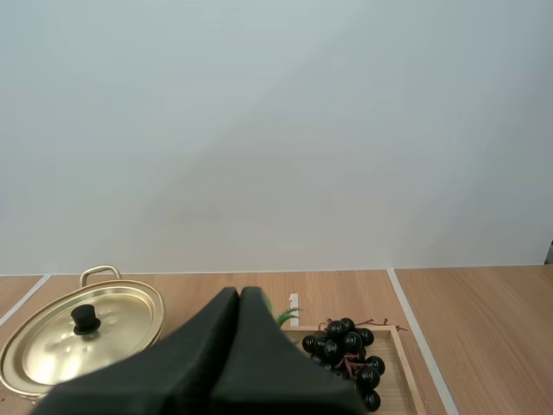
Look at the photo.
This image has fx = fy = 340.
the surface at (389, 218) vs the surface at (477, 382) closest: surface at (477, 382)
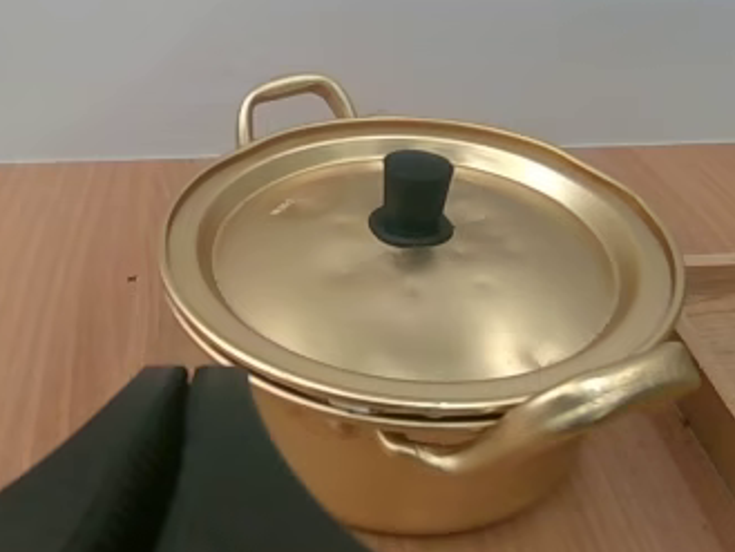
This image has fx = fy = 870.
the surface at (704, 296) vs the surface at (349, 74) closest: surface at (704, 296)
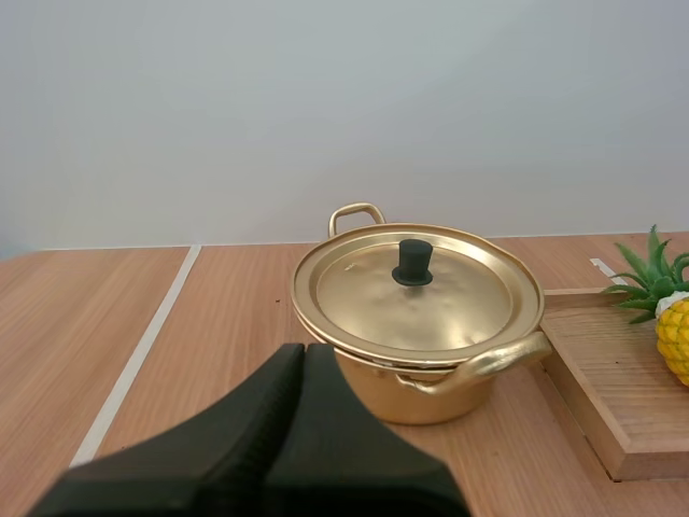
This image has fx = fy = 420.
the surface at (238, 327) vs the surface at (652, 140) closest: surface at (238, 327)
